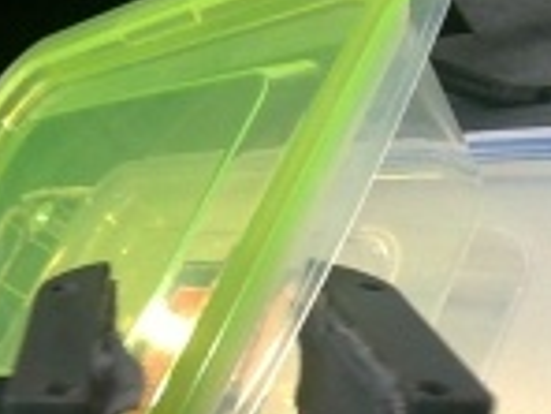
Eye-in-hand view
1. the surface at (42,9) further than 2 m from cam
No
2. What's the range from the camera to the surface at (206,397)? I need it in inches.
4.1 in
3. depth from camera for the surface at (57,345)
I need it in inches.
3.3 in
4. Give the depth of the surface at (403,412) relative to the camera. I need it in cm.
7.7 cm
